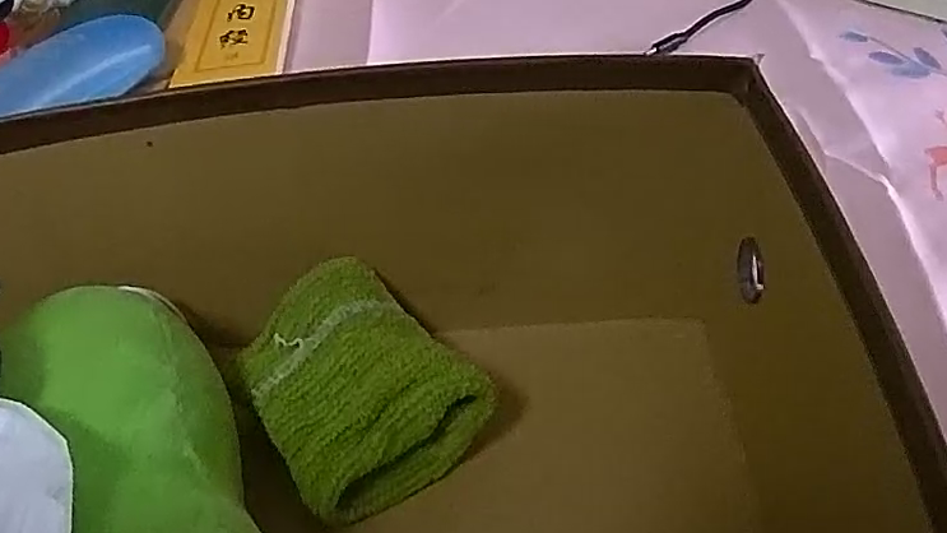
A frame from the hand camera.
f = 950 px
Input: Which horizontal direction in the frame leads the green plush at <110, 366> to the green towel at <365, 406>?
Output: right
Input: So the gripper opens to 2 inches. Is the green towel at <365, 406> narrow enough for it? Reply YES or NO.
Output: NO
